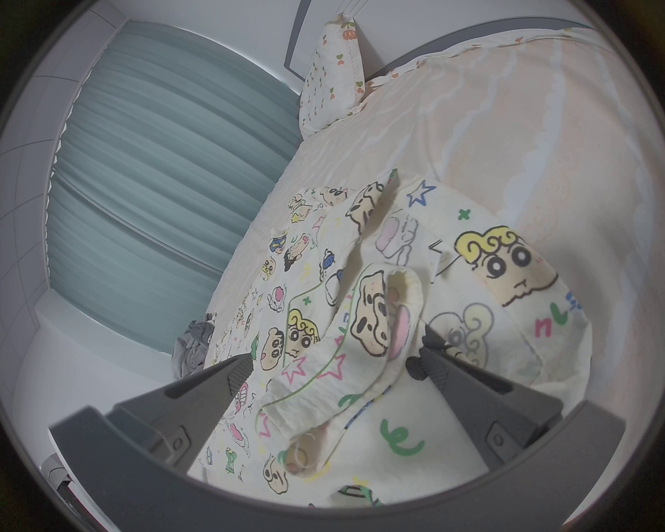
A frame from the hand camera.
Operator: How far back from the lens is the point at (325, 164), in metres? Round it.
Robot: 0.38
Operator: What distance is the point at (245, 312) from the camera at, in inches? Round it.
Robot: 14
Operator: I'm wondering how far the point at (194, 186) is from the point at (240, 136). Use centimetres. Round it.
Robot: 54
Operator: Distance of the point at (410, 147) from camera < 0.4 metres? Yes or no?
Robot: Yes
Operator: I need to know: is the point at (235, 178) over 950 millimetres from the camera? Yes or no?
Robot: Yes
